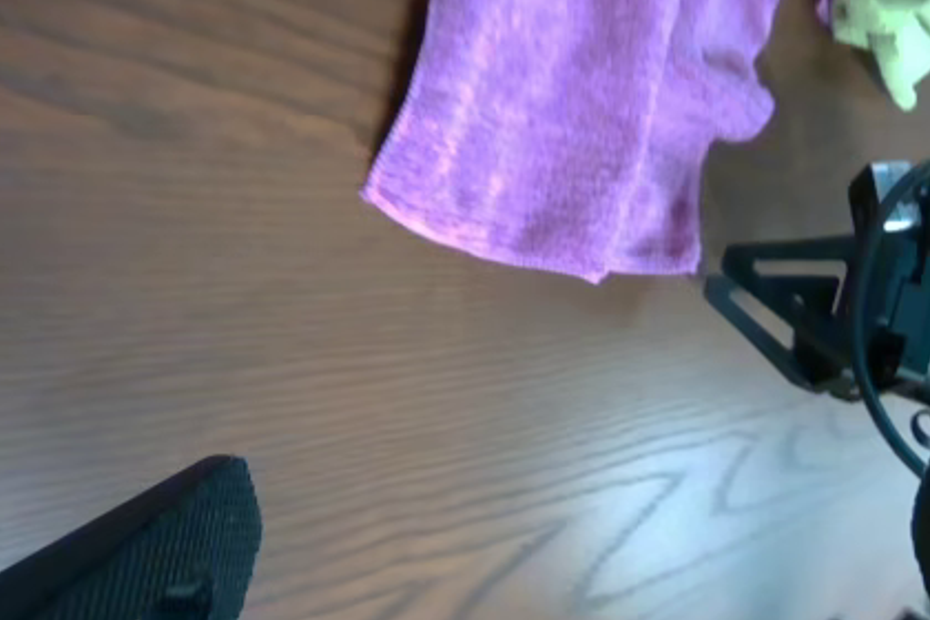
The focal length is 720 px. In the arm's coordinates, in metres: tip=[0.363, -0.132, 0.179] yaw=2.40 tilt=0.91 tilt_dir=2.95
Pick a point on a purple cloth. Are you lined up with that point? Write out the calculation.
Purple cloth: at (603, 5)
Spot straight below the gripper: (125, 322)
Gap right in the image: about 0.199 m
Gap up in the image: about 0.135 m
Image right, in the arm's axes = (cos(yaw), sin(yaw)) = (cos(2.40), sin(2.40)) = (-0.737, 0.675)
Image up, in the arm's axes = (-sin(yaw), cos(yaw)) = (-0.675, -0.737)
Move = gap right * image right + gap up * image up = 0.199 * (-0.737, 0.675) + 0.135 * (-0.675, -0.737) = (-0.238, 0.035) m
Target = tip + move = (0.363, -0.132) + (-0.238, 0.035) = (0.125, -0.097) m
Distance to move = sqrt((-0.238)^2 + 0.035^2) = 0.241 m
Lined up (within 0.02 m)? 0.241 >= 0.02, so no
